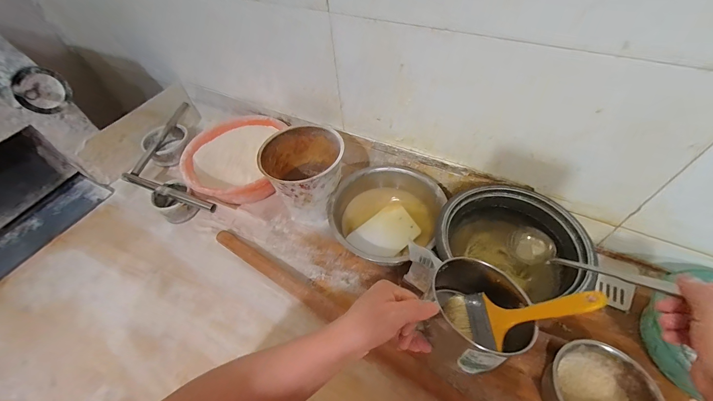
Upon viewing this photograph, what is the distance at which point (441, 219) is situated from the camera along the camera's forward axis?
1.828ft

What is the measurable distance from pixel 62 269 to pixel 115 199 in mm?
242

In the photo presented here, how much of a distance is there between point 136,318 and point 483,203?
0.751 meters

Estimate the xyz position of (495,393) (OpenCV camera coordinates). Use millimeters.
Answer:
(227, 313, 490)

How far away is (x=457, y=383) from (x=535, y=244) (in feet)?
0.865

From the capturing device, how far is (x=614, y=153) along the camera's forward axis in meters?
0.476

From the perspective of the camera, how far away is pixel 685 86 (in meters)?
0.378

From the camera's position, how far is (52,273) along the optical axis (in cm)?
67.4

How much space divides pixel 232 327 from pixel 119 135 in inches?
28.26

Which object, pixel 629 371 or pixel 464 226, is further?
pixel 464 226

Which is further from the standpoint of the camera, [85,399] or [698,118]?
[85,399]

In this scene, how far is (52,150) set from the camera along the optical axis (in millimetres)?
817

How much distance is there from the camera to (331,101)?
69.4cm

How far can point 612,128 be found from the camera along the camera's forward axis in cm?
45.4

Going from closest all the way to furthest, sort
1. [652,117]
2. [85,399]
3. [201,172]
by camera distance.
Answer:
[652,117], [85,399], [201,172]

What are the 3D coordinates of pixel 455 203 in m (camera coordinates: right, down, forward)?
(0.192, 0.007, 0.583)

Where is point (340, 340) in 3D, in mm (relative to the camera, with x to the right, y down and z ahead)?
(-18, 153, 328)

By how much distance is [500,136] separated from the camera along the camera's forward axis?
1.812ft

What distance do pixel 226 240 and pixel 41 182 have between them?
63.8 cm

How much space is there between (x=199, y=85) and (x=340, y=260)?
772 millimetres

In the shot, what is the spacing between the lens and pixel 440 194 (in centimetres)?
62.6

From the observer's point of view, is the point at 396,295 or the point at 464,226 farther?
the point at 464,226

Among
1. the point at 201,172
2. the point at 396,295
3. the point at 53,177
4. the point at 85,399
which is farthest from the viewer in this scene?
the point at 53,177
